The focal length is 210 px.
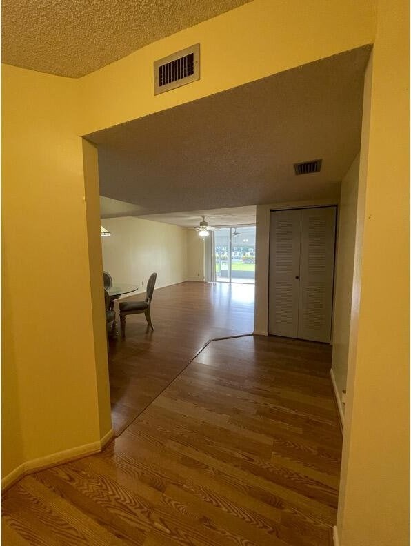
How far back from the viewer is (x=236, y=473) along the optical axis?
4.42ft

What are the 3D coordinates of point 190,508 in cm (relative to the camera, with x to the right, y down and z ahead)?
(-8, 128, 115)

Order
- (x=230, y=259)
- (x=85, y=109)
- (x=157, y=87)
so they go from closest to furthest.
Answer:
(x=157, y=87)
(x=85, y=109)
(x=230, y=259)

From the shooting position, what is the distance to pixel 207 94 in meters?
0.95

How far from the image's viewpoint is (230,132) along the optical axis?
4.17 feet

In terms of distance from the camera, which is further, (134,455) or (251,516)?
(134,455)

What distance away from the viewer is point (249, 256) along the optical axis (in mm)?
8836

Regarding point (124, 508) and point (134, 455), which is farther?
point (134, 455)

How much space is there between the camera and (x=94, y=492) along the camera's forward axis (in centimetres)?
123

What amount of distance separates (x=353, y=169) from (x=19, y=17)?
7.01 feet

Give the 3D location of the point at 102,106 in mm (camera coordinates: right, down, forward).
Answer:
(-581, -938, 1191)

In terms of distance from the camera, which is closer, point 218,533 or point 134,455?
point 218,533

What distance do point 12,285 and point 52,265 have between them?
0.22 meters

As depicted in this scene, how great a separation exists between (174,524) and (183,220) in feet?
22.4

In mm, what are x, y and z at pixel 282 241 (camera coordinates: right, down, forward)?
(1215, -496, 3344)

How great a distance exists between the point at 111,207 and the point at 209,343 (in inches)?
129

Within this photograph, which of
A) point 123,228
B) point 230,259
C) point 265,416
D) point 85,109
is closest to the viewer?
point 85,109

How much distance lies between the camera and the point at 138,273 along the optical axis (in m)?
6.72

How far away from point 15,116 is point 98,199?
552 mm

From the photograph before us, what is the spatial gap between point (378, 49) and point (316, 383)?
2.58m

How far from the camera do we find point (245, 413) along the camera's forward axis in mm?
1856

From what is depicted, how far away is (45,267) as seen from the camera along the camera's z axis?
1.27 m

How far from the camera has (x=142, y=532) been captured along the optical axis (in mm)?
1055
